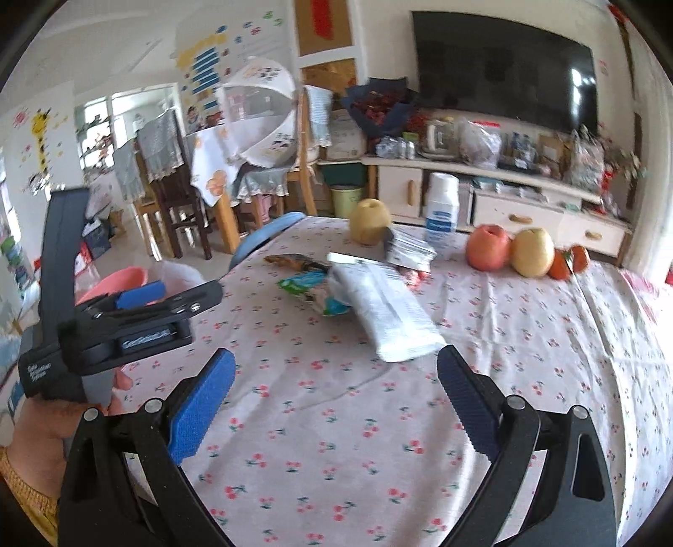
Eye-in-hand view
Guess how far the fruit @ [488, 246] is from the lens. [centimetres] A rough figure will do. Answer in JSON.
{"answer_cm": 34}
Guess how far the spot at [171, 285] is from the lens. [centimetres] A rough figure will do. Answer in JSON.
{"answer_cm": 42}
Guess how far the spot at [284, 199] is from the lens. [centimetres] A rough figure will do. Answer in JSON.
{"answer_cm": 195}
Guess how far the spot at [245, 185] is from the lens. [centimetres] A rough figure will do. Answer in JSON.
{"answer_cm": 146}
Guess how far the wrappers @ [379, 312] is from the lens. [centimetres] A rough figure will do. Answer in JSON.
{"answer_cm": 25}
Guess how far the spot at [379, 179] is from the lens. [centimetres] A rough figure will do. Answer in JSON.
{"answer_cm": 137}
